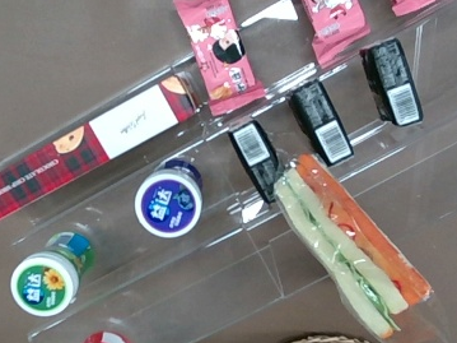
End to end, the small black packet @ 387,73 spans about 3 inches.
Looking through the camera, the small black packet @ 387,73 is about 16 inches away.
